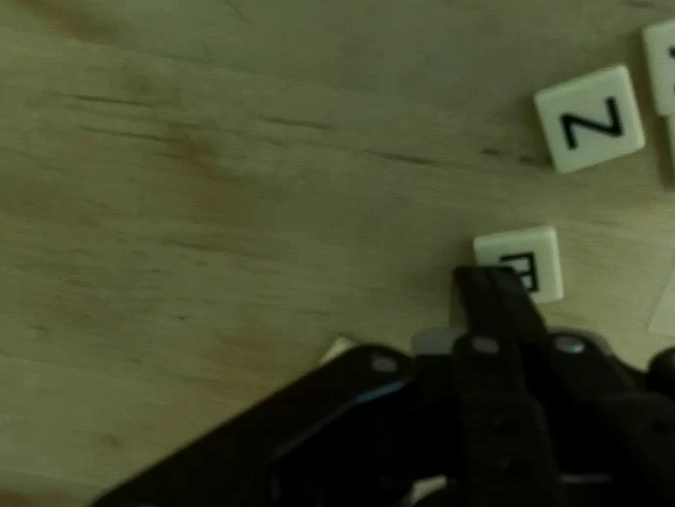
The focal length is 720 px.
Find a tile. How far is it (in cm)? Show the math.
Location: (587, 107)
Edge pixels: (544, 134), (637, 105)
Size in pixels = sqrt((637 - 544)**2 + (134 - 105)**2) = 97 px
Actual size ~ 1.9 cm
Depth = focal length * actual size / size in pixels = 720 * 1.9 / 97 = 14.1 cm
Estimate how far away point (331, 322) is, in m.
0.19
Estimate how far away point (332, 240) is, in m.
0.17
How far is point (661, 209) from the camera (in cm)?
16.2
